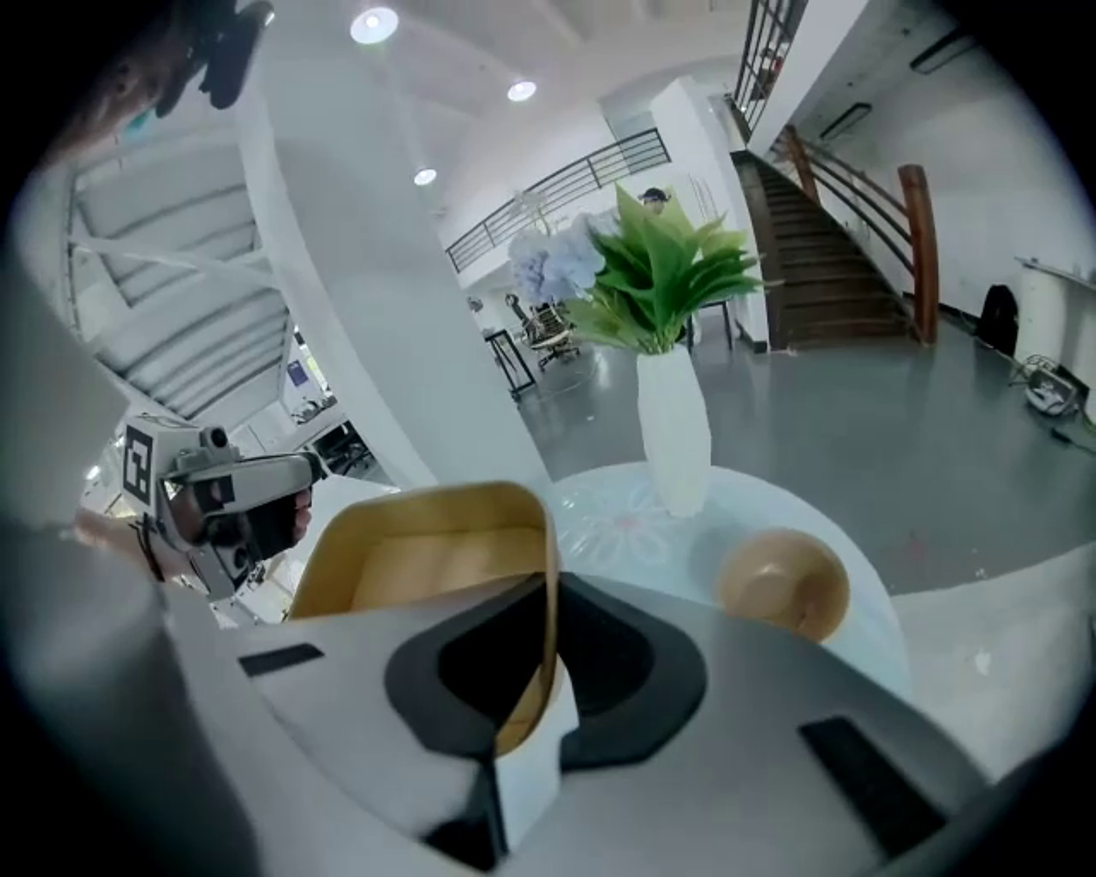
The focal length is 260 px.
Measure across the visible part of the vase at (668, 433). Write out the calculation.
Actual size: about 7.0 cm
Endpoints: (642, 437), (708, 427)
Size in the image = sqrt((708 - 642)^2 + (437 - 427)^2) = 67 px
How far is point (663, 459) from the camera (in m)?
0.277
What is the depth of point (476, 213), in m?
4.493
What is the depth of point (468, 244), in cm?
494.6
